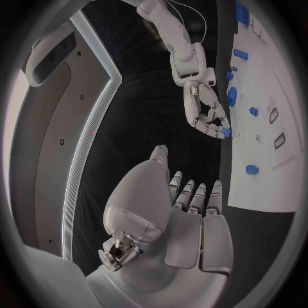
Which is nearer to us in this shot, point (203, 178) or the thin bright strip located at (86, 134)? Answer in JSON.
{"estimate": "point (203, 178)"}
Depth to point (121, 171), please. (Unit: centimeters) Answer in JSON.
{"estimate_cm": 80.0}
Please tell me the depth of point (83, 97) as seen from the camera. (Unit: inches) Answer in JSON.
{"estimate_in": 35.7}
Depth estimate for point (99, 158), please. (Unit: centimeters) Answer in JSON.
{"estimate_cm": 99.7}
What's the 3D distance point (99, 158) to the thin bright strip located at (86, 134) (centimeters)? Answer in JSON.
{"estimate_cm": 42.0}
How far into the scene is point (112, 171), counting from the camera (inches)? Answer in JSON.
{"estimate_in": 33.3}
